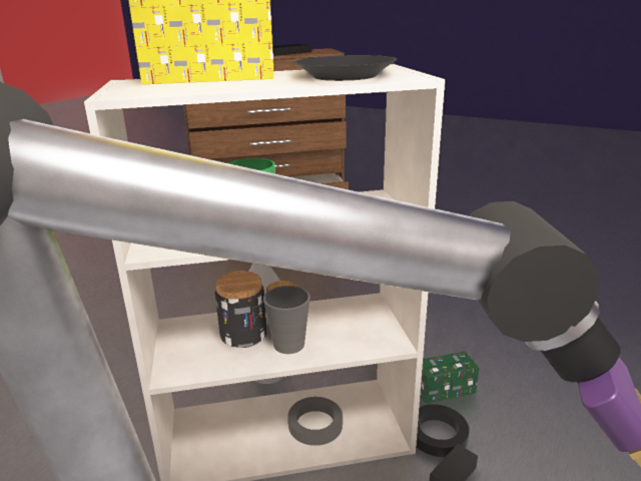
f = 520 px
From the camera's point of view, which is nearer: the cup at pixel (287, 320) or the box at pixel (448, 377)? cup
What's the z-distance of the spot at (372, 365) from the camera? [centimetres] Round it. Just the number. 124
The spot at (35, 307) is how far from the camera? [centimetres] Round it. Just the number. 37
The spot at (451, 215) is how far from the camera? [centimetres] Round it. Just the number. 46
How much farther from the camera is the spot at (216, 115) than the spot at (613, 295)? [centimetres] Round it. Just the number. 44
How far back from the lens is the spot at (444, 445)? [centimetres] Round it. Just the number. 98
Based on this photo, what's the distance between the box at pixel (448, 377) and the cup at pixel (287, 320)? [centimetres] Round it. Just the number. 43
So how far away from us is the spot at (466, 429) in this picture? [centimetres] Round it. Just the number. 102
